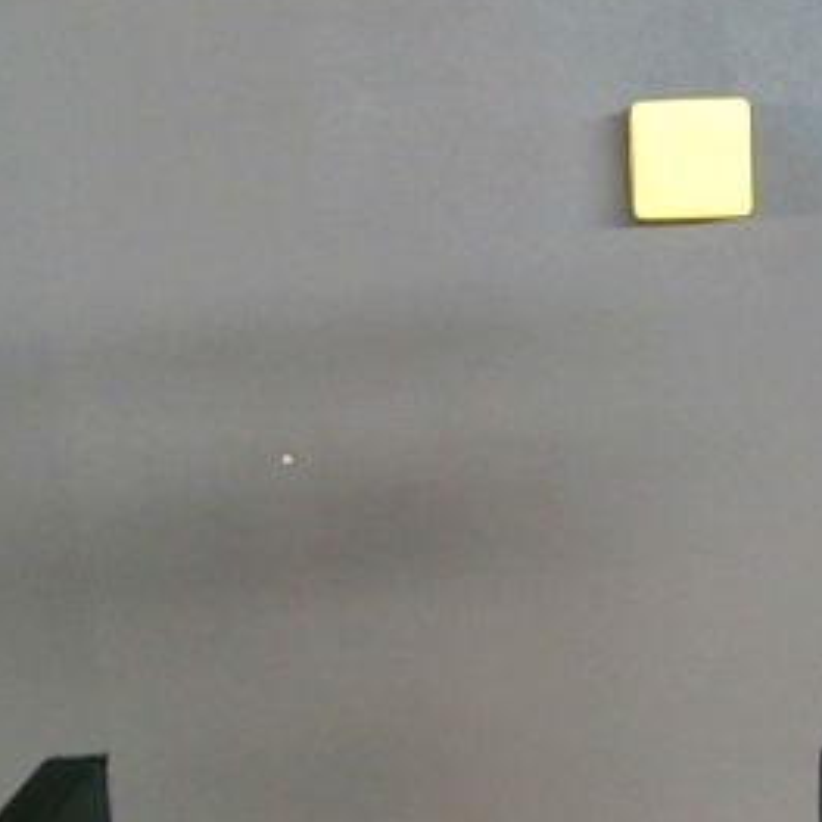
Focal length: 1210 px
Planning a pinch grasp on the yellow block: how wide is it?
5.0 centimetres
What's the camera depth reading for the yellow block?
50.3 centimetres
